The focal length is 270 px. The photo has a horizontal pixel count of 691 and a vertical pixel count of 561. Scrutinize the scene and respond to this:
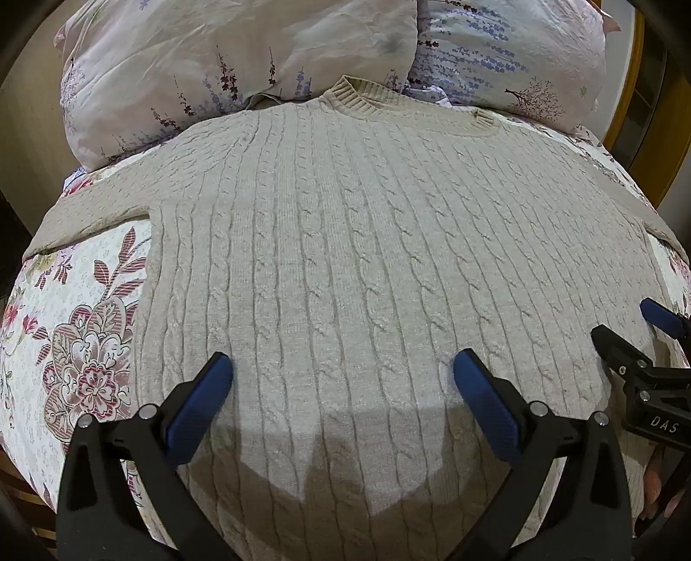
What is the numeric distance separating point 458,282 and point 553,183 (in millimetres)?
202

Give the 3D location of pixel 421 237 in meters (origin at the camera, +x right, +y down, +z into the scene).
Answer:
(0.045, -0.028, 0.145)

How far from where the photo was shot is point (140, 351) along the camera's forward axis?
10.4 cm

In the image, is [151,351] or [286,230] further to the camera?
[286,230]

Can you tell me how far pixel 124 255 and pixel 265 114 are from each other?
21.5 centimetres

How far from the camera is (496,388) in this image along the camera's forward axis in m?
0.076

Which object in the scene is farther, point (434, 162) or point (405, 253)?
point (434, 162)

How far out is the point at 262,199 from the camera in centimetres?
16.4

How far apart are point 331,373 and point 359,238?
7.4 cm

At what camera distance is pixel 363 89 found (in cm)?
26.0

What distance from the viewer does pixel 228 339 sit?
4.38 inches

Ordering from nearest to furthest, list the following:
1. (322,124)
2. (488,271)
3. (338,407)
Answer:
(338,407), (488,271), (322,124)

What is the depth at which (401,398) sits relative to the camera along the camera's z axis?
98mm

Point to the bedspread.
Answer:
[87,345]

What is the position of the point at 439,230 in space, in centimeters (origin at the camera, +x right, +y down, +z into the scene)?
(5.7, -3.3, 14.9)

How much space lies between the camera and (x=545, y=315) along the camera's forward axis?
117 mm

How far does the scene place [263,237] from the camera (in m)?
0.144

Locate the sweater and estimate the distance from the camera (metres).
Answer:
[346, 259], 0.136 metres

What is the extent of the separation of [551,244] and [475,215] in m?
0.066
